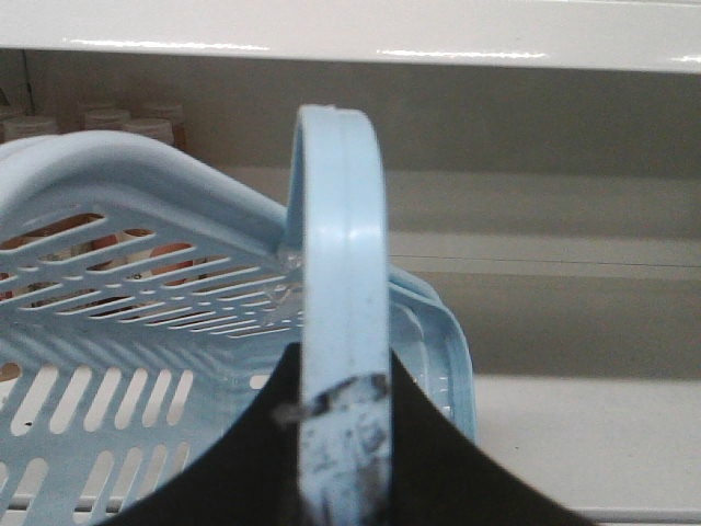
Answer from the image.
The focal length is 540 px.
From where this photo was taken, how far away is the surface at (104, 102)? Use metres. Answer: 0.546 meters
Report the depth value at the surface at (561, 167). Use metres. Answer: 0.617 meters
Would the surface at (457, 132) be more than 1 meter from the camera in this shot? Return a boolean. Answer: false
